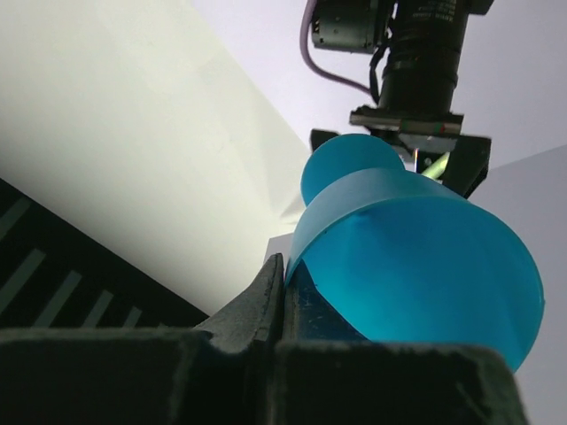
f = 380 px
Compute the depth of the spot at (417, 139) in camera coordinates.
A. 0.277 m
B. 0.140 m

A. 0.277 m

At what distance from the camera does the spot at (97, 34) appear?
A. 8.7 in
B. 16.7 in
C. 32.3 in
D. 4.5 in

C. 32.3 in

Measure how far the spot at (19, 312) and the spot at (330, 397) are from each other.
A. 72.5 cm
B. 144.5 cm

B. 144.5 cm

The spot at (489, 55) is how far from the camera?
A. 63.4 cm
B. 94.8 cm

A. 63.4 cm

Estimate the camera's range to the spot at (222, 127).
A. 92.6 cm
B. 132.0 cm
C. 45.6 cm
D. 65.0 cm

A. 92.6 cm

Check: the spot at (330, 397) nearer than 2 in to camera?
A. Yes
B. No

A. Yes

